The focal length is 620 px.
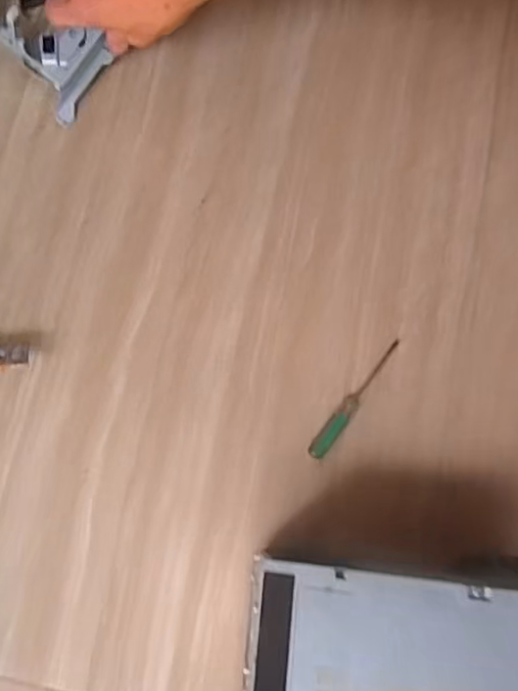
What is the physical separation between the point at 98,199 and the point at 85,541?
29.2 cm

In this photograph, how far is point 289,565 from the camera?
38.0 centimetres

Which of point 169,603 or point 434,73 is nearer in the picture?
point 169,603

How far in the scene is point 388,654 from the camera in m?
0.376

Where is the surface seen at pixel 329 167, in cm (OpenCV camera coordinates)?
(5.7, -15.1, 55.6)

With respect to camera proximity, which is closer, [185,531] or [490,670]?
[490,670]

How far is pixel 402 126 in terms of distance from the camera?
1.871ft

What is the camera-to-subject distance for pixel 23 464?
47.1cm

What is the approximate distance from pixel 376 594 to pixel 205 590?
0.150 metres

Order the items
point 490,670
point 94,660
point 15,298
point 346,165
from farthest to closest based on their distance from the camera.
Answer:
point 346,165 > point 15,298 > point 94,660 > point 490,670

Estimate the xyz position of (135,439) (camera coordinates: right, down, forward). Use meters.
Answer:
(-0.101, 0.077, 0.488)

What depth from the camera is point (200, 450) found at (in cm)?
49.2

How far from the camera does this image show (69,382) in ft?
1.620

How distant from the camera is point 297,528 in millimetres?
486

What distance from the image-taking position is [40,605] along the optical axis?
1.491 feet

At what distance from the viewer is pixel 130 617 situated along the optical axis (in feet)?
1.519

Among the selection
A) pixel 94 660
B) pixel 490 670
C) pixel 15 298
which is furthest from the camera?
pixel 15 298

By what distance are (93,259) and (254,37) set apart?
0.854 feet

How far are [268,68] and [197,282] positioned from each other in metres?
0.220

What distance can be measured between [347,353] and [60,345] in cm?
23.7

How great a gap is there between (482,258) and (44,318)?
1.219ft

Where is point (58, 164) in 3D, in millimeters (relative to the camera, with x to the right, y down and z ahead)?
(-182, -161, 546)

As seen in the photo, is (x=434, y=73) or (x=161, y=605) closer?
(x=161, y=605)
